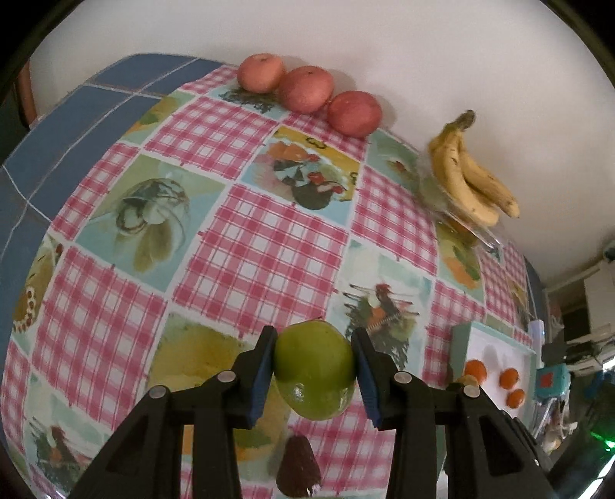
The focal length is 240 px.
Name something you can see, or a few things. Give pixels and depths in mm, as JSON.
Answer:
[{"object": "dark brown fruit", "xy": [298, 466], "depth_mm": 123}, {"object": "green apple", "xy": [314, 370], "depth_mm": 89}]

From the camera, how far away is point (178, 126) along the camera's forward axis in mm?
204

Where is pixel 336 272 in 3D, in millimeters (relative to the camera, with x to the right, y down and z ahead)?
(23, 2, 214)

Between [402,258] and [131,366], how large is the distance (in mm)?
276

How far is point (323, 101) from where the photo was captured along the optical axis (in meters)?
0.261

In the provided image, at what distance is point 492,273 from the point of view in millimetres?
328

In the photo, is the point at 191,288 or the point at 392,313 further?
the point at 392,313

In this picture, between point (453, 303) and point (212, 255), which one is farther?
point (453, 303)

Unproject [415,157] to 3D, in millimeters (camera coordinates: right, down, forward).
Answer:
(181, -196, 351)

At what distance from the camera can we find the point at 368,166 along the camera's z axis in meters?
0.287

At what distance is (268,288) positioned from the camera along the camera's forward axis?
0.188 metres

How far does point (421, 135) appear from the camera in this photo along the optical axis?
0.338 meters

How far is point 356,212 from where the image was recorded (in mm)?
245

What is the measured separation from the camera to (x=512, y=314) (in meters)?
0.310

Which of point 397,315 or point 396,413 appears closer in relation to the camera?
point 396,413

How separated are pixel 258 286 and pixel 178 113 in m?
0.240

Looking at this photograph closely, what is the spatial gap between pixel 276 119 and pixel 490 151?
37.7 cm

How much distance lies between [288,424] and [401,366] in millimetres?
121
